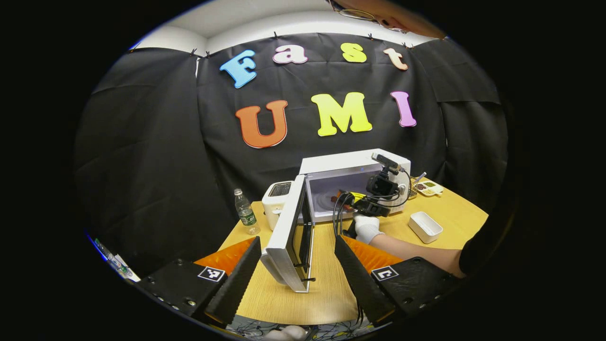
Query: Work out how far the spot at (290, 263) is from the camera's viewpoint.
Result: ~18.3 centimetres
Query: please estimate depth for the spot at (380, 276)
Result: ~6.1 centimetres
Query: How far into the scene is the spot at (263, 63), counting from the camera?
Result: ~67.9 centimetres
Query: How distant is the spot at (290, 263) from the spot at (171, 191)?
Result: ~72.7 centimetres
Query: distance from the spot at (385, 94) to the spot at (321, 204)?
Result: ~86.3 centimetres
Query: Which is closer to where the photo was taken from, the spot at (385, 94) or the spot at (321, 204)?
Result: The spot at (321, 204)
Query: Is the spot at (249, 67) nearer to the point the photo was taken from than the spot at (171, 191)?
Result: No
